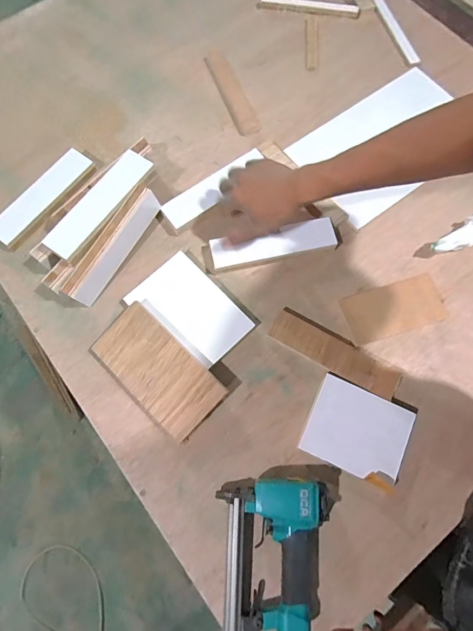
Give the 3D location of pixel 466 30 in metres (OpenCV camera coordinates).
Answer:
(0.481, -0.595, 0.771)

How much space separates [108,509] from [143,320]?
111.5 centimetres

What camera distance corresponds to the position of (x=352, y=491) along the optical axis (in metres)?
0.514

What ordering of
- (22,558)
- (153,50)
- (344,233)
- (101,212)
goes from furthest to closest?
(22,558) > (153,50) > (344,233) > (101,212)

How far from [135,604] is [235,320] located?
1.222m

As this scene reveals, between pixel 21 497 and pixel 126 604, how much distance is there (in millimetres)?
503

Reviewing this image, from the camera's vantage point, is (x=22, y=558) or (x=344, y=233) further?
(x=22, y=558)

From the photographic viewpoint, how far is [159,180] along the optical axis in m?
0.670

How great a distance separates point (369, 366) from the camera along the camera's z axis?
54.2cm

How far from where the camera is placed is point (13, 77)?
2.469 feet

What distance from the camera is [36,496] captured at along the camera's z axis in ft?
4.190

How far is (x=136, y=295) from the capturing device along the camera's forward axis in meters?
0.579

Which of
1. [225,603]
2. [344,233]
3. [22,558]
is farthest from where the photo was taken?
[22,558]

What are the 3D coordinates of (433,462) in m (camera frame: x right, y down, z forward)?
(0.278, 0.207, 0.522)

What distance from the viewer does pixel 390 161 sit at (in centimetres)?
39.3

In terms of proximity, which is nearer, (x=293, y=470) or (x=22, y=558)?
(x=293, y=470)

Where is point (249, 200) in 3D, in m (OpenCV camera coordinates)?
(0.017, -0.156, 0.499)

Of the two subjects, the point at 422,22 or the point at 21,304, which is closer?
the point at 21,304

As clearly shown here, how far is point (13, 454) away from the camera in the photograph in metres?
1.304

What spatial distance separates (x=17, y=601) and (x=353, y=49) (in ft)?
6.013

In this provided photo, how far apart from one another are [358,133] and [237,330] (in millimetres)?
446

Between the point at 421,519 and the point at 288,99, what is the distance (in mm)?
757

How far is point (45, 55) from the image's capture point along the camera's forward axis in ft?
2.511
